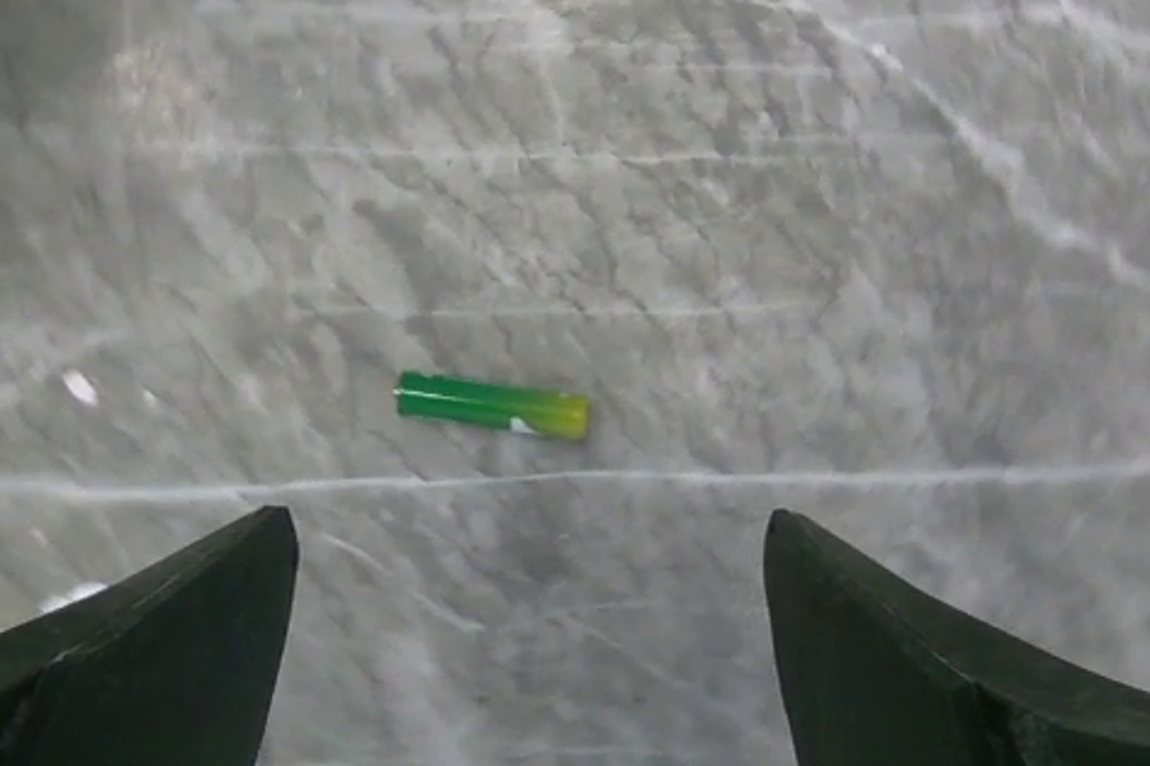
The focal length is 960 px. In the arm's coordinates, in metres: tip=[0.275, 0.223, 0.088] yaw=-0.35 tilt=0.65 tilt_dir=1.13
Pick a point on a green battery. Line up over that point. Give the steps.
Green battery: pixel (429, 397)
Spot straight below the gripper: (516, 430)
Error right in the image ≈ -0.020 m
Error up in the image ≈ 0.008 m
Image right, in the arm's axes = (cos(yaw), sin(yaw)) = (cos(-0.35), sin(-0.35)) = (0.939, -0.343)
Image up, in the arm's axes = (-sin(yaw), cos(yaw)) = (0.343, 0.939)
Move = error right × image right + error up × image up = -0.020 × (0.939, -0.343) + 0.008 × (0.343, 0.939) = (-0.016, 0.014) m
Target = tip + move = (0.275, 0.223) + (-0.016, 0.014) = (0.259, 0.237) m
Distance to move = √((-0.016)² + 0.014²) = 0.021 m
Lined up already (within 0.02 m)? 0.021 ≥ 0.02, so no
